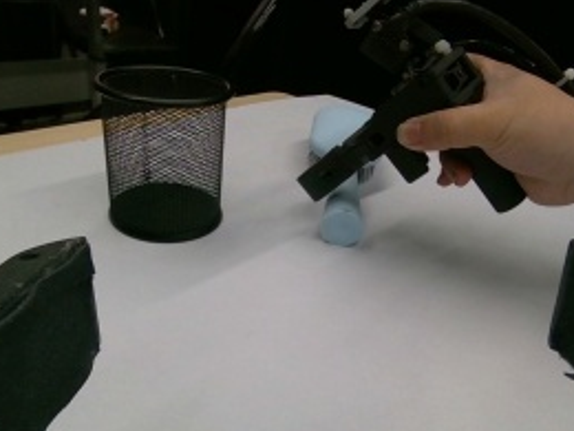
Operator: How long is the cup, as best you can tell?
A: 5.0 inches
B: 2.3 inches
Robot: A
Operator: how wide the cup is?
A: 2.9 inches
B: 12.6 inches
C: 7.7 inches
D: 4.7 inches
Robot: A
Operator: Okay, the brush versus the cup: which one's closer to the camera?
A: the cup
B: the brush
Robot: A
